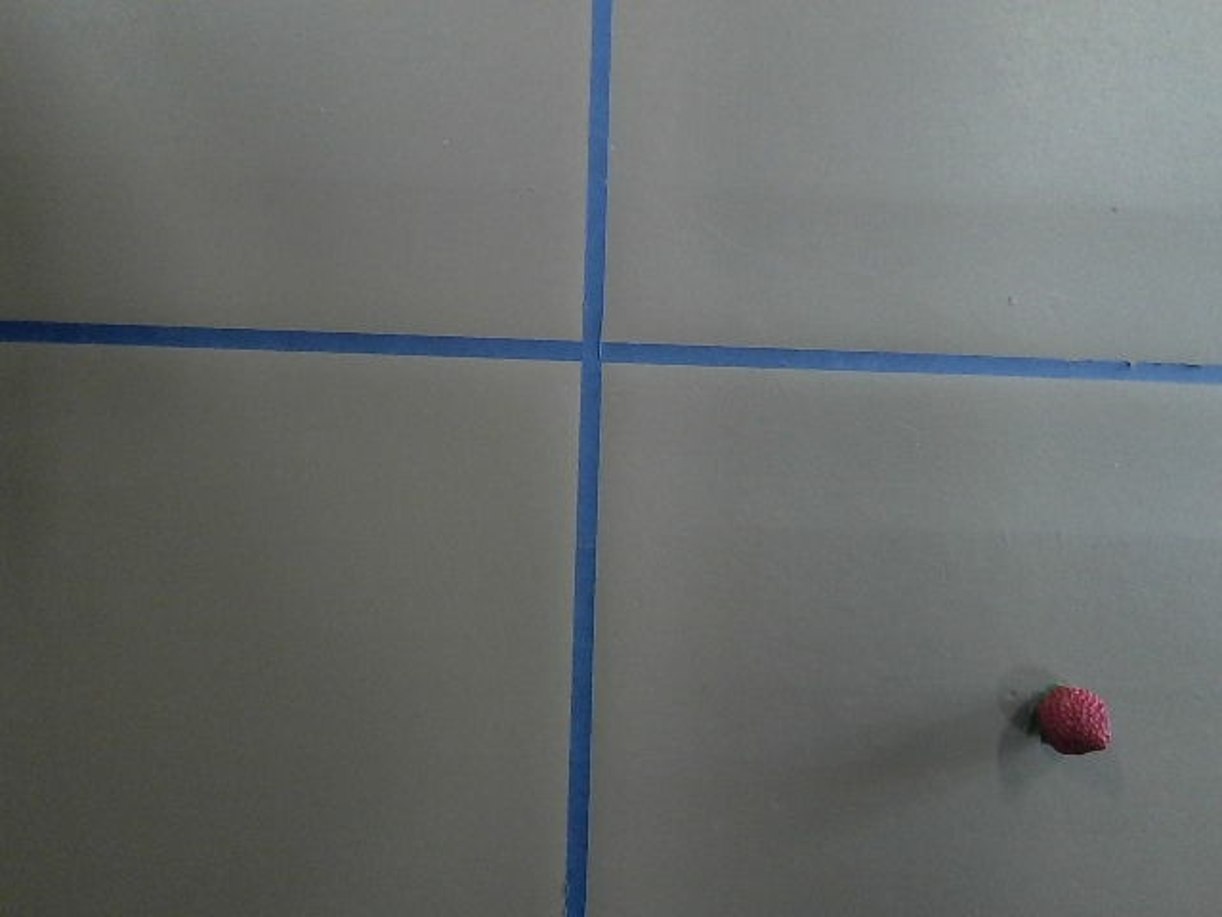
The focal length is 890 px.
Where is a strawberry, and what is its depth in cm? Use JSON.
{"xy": [1072, 715], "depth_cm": 40.1}
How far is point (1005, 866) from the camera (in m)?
0.42
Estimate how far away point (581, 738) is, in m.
0.42
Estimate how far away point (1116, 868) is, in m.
0.42
